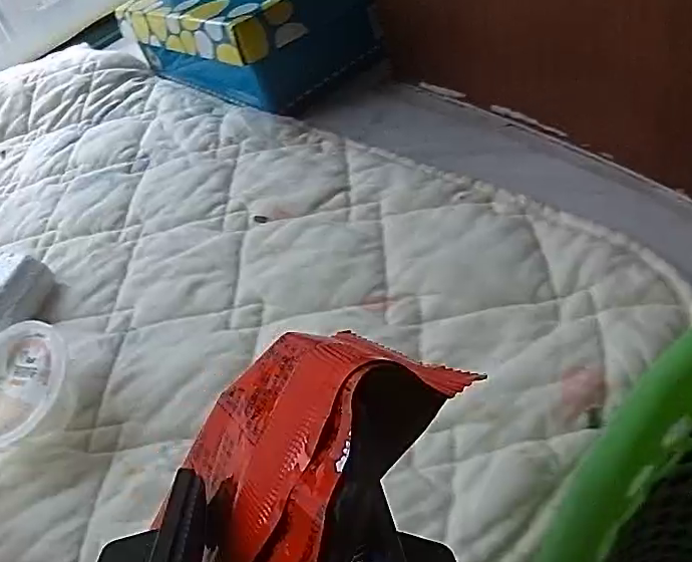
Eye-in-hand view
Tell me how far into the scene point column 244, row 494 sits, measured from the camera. 10.6 cm
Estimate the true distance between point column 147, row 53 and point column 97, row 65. 6.2 cm
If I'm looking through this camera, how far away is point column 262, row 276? 32.4 cm
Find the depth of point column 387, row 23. 40.6 cm
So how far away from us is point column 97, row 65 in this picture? 55.9 cm
